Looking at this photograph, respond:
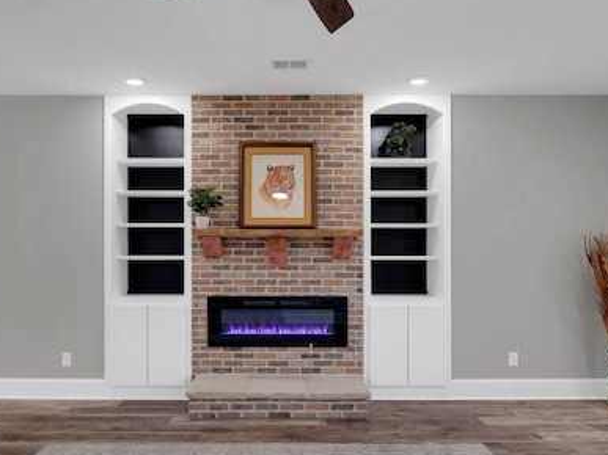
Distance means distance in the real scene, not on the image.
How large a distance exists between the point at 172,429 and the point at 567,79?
13.0 feet

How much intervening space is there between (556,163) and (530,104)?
56 centimetres

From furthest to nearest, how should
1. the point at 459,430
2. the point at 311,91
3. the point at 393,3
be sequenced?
1. the point at 311,91
2. the point at 459,430
3. the point at 393,3

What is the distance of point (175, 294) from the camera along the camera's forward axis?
4.41 meters

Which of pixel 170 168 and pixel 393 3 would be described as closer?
pixel 393 3

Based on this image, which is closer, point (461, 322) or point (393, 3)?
point (393, 3)

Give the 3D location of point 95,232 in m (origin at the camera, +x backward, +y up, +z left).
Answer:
(-4.14, -0.05, 1.80)

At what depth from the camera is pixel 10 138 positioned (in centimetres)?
413

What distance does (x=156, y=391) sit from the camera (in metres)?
4.07

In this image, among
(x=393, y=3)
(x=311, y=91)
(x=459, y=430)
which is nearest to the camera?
(x=393, y=3)

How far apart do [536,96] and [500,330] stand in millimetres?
2017

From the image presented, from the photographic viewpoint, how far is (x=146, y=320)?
13.4 feet

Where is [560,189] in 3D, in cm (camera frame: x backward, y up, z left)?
(-432, 32, -216)

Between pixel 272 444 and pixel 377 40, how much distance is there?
105 inches

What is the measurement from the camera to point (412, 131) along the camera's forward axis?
4266 millimetres

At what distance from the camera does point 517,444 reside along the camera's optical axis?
328 centimetres

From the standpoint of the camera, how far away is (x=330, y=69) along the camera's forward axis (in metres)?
3.63

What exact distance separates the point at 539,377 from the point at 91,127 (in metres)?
4.37

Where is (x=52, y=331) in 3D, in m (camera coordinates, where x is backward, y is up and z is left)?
(-4.09, -0.89, 2.15)

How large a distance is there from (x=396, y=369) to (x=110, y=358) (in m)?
2.40

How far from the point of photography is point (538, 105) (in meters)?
4.35

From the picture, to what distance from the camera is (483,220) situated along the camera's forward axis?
4.30 metres
